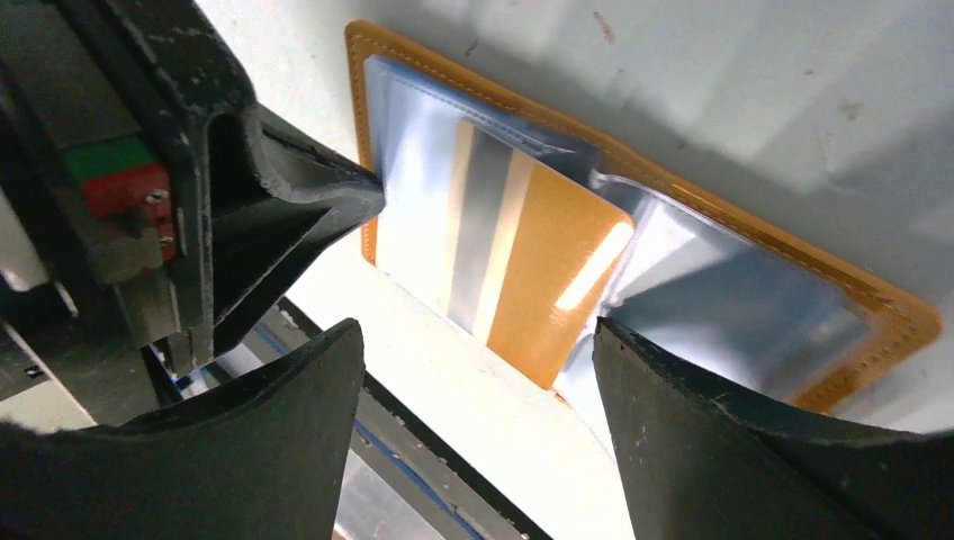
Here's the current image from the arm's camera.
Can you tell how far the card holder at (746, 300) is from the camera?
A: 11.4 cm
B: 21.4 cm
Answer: A
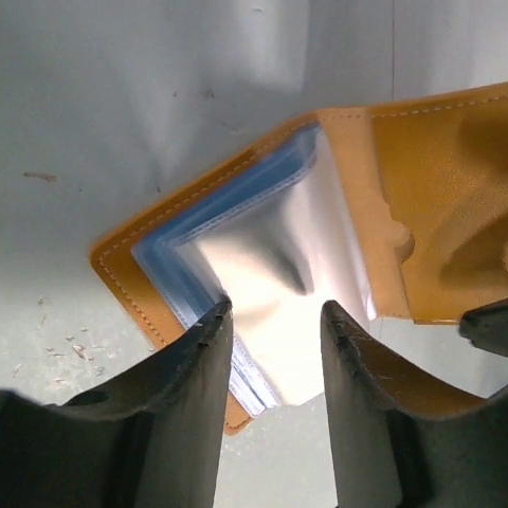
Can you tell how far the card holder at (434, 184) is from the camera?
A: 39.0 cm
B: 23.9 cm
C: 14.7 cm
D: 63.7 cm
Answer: C
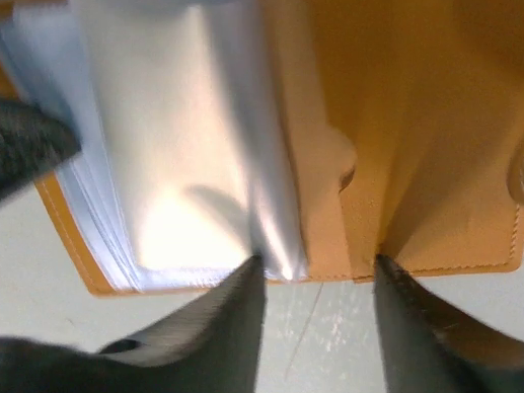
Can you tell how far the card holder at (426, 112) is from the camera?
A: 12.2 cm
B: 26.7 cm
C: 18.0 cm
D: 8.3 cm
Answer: A
